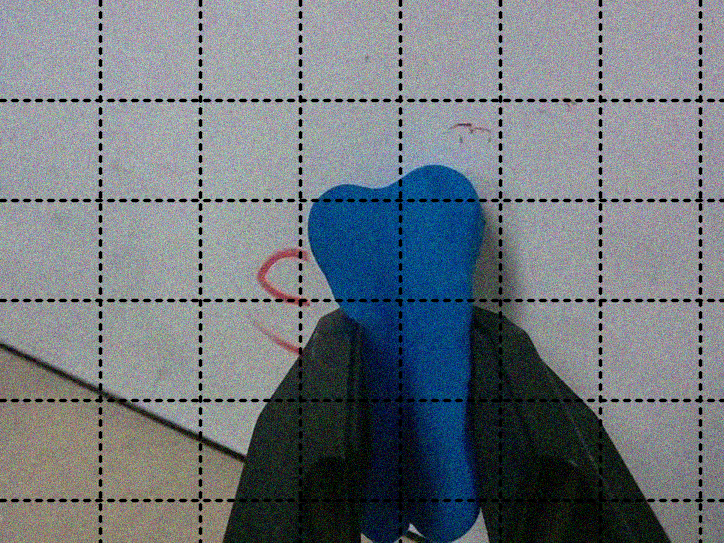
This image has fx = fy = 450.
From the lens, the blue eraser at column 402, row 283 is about eighty-seven millimetres away.
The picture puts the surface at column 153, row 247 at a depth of one hundred thirty-five millimetres.
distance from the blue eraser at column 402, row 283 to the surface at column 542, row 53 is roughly fifty millimetres
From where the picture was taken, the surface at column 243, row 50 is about ninety-nine millimetres away.
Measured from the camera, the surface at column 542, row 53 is eighty-two millimetres away.
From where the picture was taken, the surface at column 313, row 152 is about one hundred four millimetres away.
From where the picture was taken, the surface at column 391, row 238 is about ninety millimetres away.
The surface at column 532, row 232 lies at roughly ninety-five millimetres from the camera.
